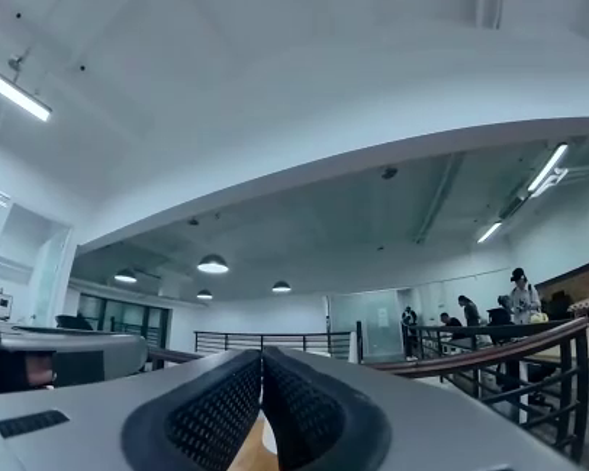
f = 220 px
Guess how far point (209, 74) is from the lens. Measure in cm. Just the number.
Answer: 213.1
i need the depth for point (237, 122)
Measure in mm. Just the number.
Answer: 1930
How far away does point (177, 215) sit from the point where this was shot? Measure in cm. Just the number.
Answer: 188.7
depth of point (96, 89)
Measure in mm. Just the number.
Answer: 1818
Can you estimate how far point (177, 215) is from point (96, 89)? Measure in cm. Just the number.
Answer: 221.1
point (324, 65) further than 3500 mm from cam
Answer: No
